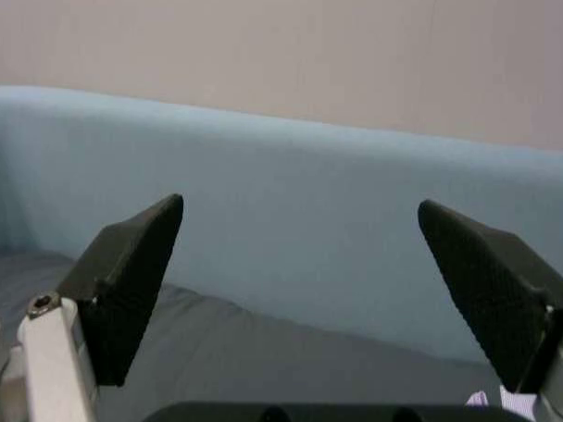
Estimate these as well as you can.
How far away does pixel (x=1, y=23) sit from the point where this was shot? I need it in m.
0.879 metres

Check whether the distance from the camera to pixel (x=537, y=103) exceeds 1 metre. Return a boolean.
false

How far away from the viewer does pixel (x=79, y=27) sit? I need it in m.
0.829 metres

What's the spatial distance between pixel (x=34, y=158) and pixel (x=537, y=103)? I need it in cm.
129.7 centimetres

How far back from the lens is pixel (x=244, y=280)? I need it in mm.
816 millimetres

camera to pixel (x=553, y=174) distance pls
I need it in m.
0.618 metres

